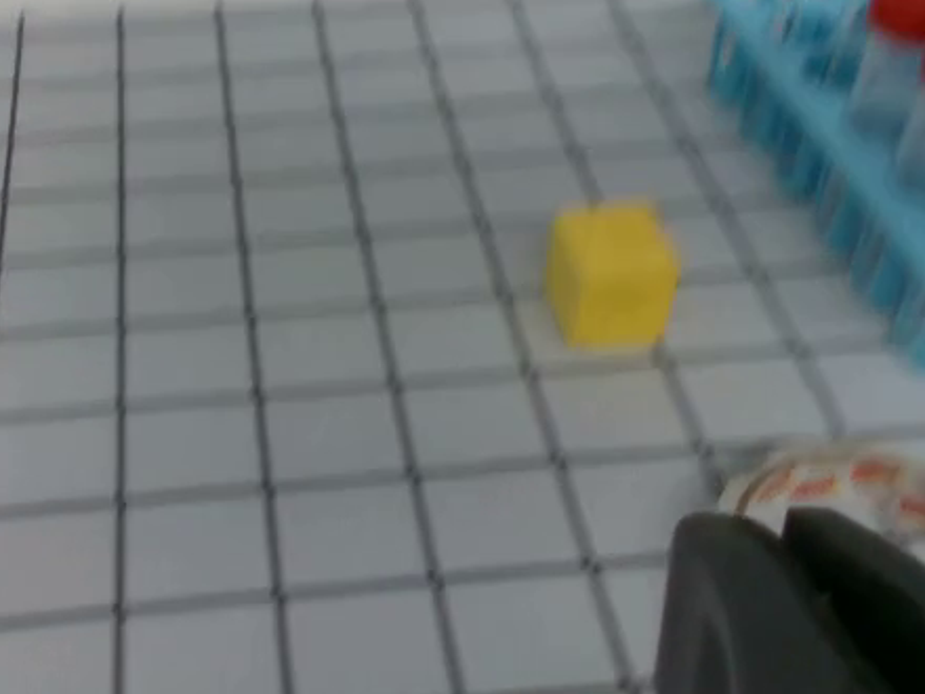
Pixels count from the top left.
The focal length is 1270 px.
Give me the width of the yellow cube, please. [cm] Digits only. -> 5.2
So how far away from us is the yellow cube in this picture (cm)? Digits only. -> 47.9
